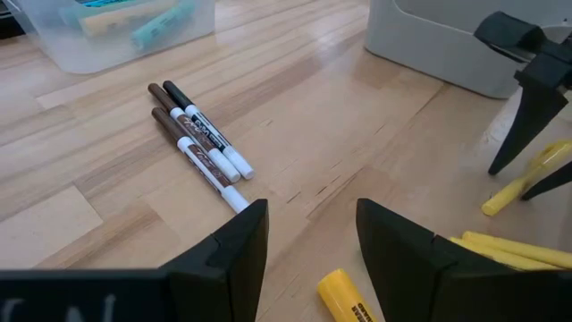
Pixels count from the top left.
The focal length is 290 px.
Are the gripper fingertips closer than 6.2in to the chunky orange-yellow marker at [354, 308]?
yes
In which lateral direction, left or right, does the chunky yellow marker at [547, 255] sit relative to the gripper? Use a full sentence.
To line up with the chunky yellow marker at [547, 255], the gripper must shift right.
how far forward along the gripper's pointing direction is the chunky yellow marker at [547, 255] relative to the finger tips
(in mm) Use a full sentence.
Depth-wise, along the approach, the chunky yellow marker at [547, 255] lies in front of the fingers by 53mm.
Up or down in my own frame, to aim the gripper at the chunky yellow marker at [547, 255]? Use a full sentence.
In the tool frame, the vertical direction toward the chunky yellow marker at [547, 255] is down.
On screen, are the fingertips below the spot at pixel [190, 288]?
No.
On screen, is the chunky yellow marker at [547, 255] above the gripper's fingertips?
No.
